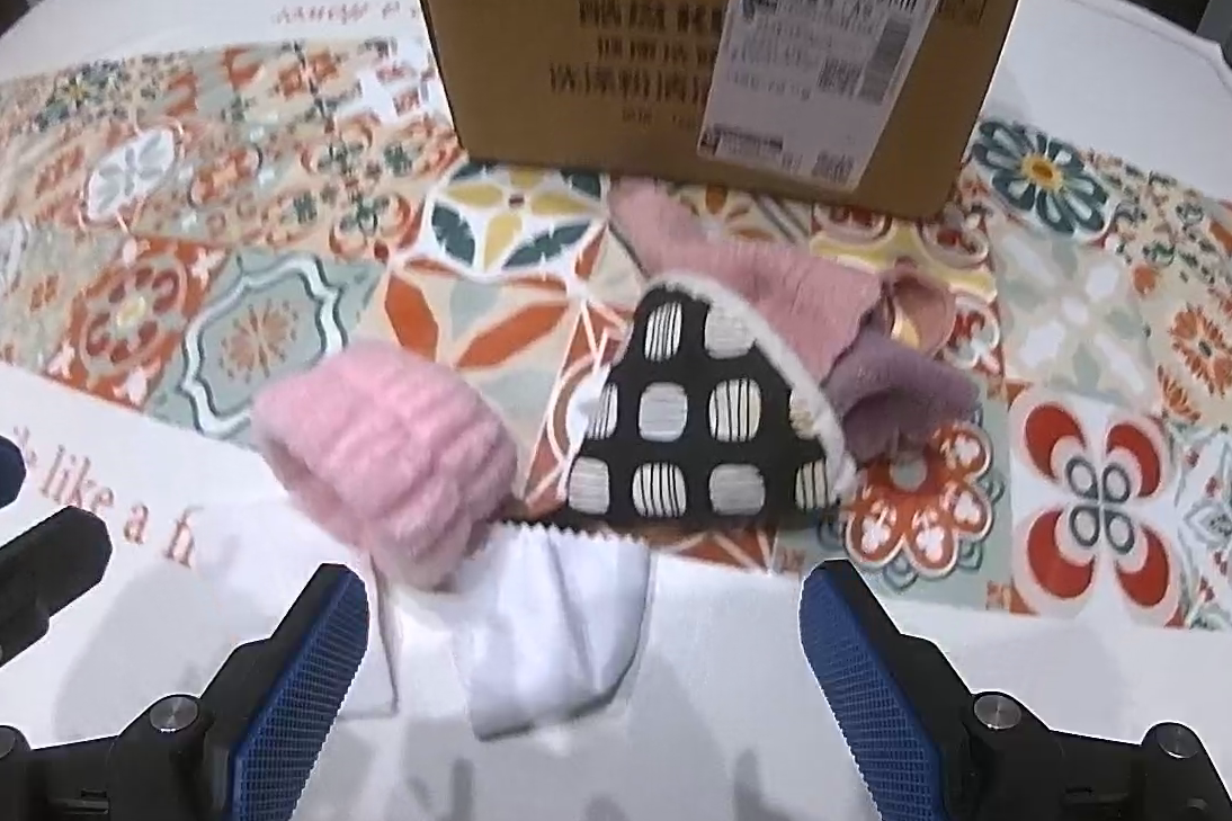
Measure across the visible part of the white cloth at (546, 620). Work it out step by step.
Actual size: about 6.7 cm
Edges: (452, 655), (651, 582)
Apparent size = sqrt((651 - 452)^2 + (655 - 582)^2) = 212 px
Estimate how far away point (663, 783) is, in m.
0.18
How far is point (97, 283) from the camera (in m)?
0.32
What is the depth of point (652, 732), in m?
0.19
